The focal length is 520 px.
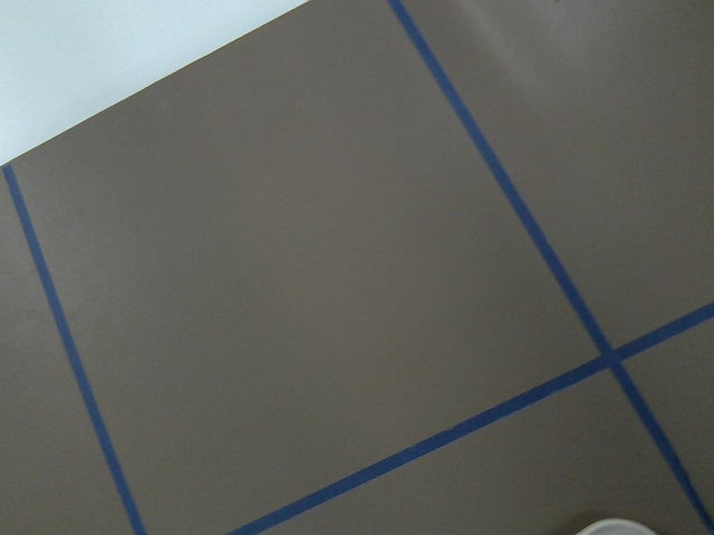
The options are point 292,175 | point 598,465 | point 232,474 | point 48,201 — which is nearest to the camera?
point 598,465

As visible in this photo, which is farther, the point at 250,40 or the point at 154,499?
the point at 250,40

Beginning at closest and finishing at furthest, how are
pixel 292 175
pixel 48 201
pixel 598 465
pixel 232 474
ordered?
pixel 598 465 → pixel 232 474 → pixel 292 175 → pixel 48 201

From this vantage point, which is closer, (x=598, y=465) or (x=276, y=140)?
(x=598, y=465)

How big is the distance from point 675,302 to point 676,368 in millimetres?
49

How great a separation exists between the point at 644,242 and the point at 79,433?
490 millimetres

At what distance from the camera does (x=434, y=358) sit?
1.351 feet

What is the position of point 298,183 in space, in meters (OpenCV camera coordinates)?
(-0.051, -0.076, 0.451)

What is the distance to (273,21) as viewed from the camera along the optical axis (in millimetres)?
480

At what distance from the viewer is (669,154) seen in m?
0.410

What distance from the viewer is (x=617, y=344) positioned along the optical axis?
15.49 inches

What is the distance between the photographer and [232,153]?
464 mm

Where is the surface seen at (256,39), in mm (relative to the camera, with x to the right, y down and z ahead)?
(-94, -214, 479)

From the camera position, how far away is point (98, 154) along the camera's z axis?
0.484 metres

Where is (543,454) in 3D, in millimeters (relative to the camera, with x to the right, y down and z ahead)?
(140, 138, 389)

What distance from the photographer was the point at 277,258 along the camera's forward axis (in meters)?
0.443

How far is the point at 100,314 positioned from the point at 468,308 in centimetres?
31.8

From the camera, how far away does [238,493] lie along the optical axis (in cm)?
41.7

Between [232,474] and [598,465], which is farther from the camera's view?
[232,474]

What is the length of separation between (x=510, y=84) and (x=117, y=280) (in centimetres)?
38.1

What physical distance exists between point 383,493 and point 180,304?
230 millimetres

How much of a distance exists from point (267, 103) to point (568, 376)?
343 millimetres

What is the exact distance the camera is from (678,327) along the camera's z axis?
1.277 ft
